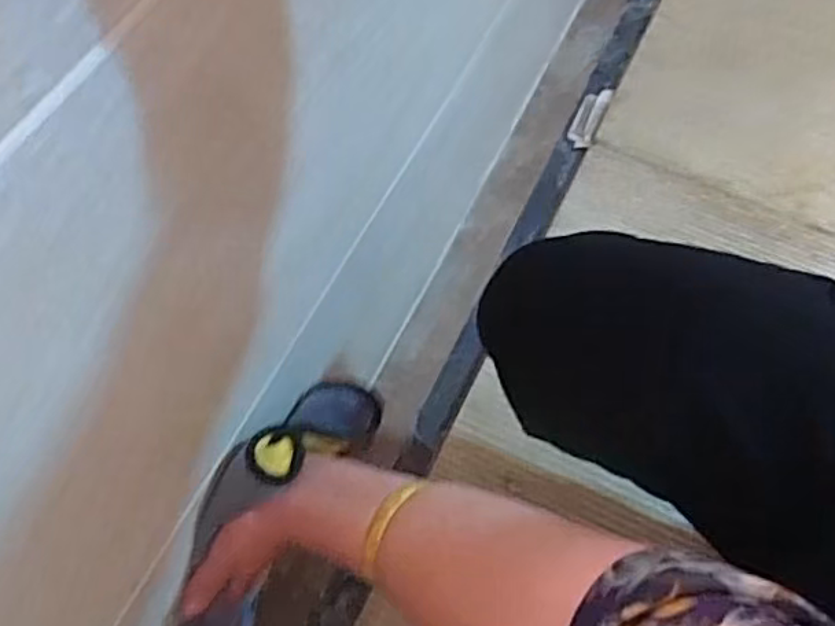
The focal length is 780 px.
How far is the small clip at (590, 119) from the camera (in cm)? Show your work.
Edges: (605, 88), (578, 149)
True size ≈ 8.7 cm
Size in the image = √((605 − 578)² + (149 − 88)²) = 67 px
Depth = focal length × true size ÷ size in the image = 780 × 8.7 ÷ 67 = 101.3 cm
